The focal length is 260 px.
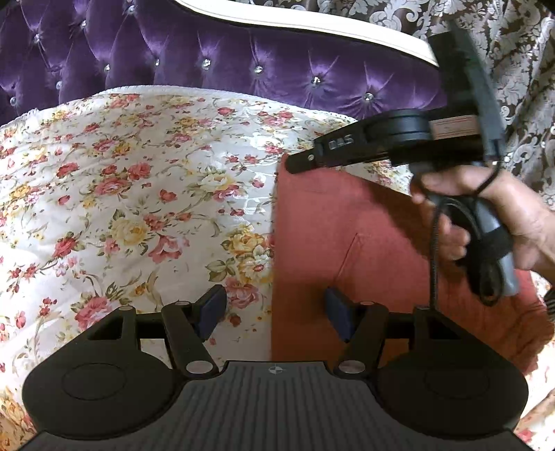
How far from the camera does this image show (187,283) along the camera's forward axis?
15.7 cm

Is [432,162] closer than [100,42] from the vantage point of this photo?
Yes

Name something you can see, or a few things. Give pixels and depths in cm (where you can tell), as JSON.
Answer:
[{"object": "purple tufted headboard", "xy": [243, 59], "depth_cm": 36.5}, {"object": "floral bedspread", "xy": [139, 208], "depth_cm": 18.6}, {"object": "patterned curtain", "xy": [520, 52]}]

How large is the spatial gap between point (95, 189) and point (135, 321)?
172 millimetres

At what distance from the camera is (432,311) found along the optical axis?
85mm

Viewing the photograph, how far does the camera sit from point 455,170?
12.6 cm

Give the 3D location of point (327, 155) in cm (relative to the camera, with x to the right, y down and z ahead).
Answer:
(3.5, -5.1, 16.8)

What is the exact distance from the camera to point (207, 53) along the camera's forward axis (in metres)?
0.35

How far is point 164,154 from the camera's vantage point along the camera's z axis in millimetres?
241

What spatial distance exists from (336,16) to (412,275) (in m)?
0.44

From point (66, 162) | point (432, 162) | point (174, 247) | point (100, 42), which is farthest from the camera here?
point (100, 42)

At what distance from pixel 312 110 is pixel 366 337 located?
1.373ft

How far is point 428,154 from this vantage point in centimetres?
13.6

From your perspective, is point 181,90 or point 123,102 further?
point 181,90

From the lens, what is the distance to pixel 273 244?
193 mm

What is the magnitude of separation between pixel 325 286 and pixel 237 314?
2.36 inches

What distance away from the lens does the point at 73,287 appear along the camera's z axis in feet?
0.43

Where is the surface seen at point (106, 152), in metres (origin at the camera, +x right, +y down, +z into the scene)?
(-0.184, -0.085, 0.227)
